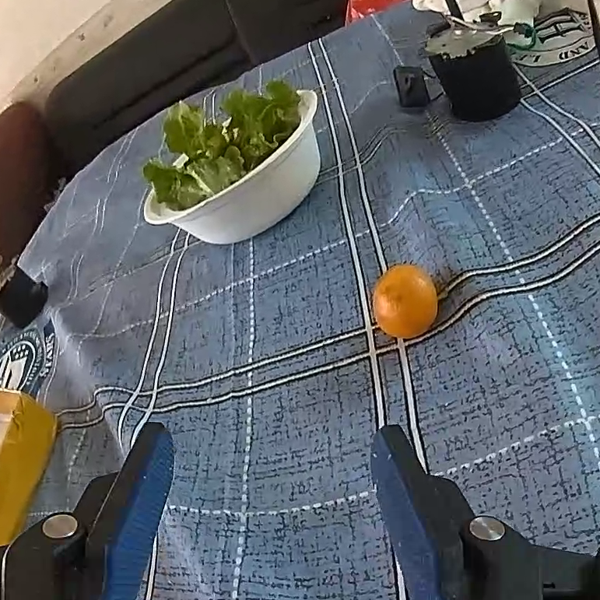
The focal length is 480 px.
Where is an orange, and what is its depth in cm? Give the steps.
Pixel: (403, 304)
Endpoints: (405, 264), (405, 338)
Size in pixels = 338 - 264 = 74 px
Physical size ≈ 3.4 cm
Distance = focal length · physical size / size in pixels = 480 · 3.4 / 74 = 22.1 cm
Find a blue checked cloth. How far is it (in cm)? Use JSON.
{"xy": [594, 382], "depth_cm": 15.6}
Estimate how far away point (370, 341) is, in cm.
24.0
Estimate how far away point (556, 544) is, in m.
0.132
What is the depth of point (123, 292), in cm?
40.1
